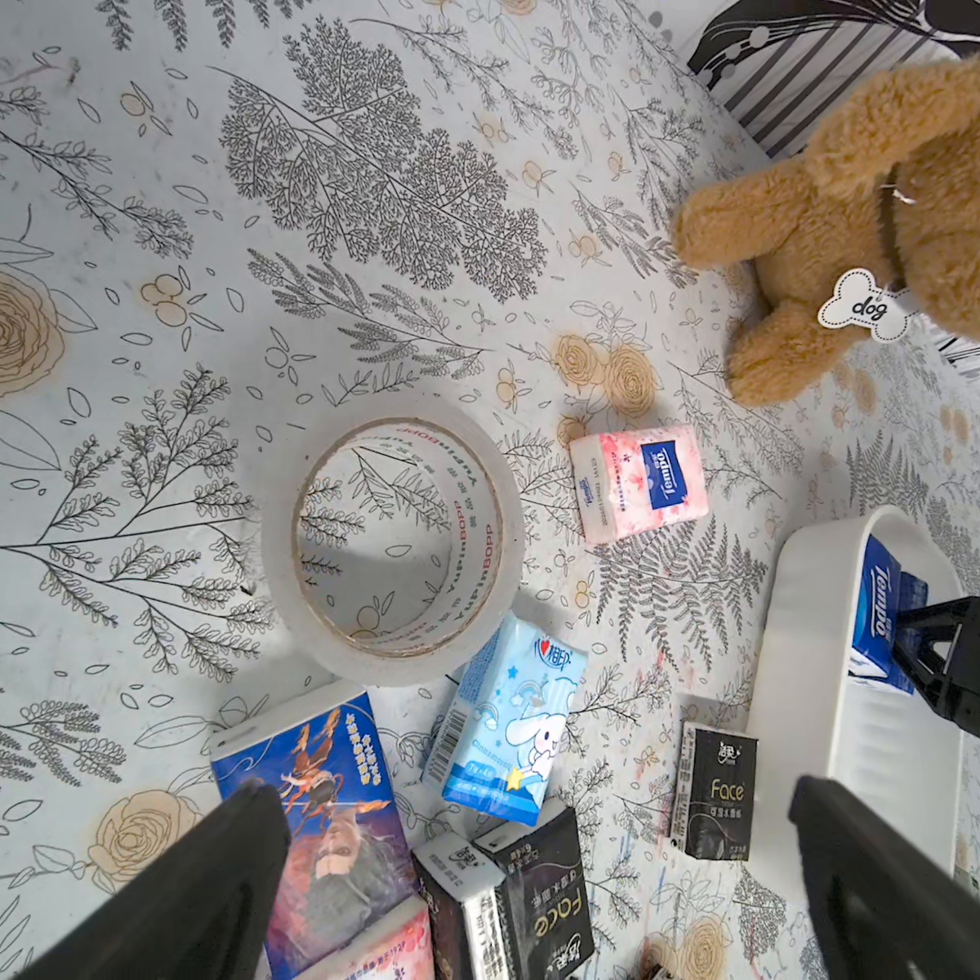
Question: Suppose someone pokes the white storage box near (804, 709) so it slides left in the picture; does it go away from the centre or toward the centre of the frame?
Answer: Toward the centre.

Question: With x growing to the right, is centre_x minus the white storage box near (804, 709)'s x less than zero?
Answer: Yes.

